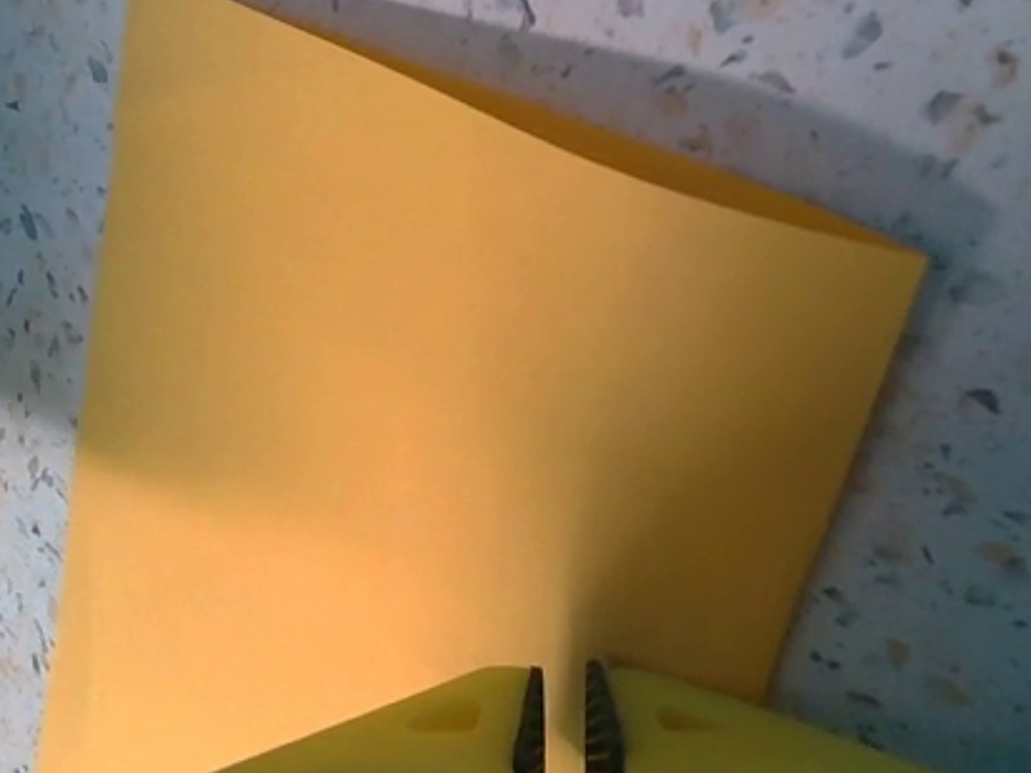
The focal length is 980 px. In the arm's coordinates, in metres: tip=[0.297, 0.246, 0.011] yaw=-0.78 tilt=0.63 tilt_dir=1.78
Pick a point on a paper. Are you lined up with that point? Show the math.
Paper: at (456, 394)
Spot straight below the gripper: (569, 713)
Gap right in the picture ≈ -0.012 m
Gap up in the picture ≈ 0.030 m
Picture right, in the arm's axes = (cos(yaw), sin(yaw)) = (cos(-0.78), sin(-0.78)) = (0.711, -0.703)
Picture up, in the arm's axes = (-sin(yaw), cos(yaw)) = (0.703, 0.711)
Move = gap right × picture right + gap up × picture up = -0.012 × (0.711, -0.703) + 0.030 × (0.703, 0.711) = (0.013, 0.030) m
Target = tip + move = (0.297, 0.246) + (0.013, 0.030) = (0.310, 0.276) m
Length of the move = √(0.013² + 0.030²) = 0.033 m
Lined up (within 0.02 m)? 0.033 ≥ 0.02, so no
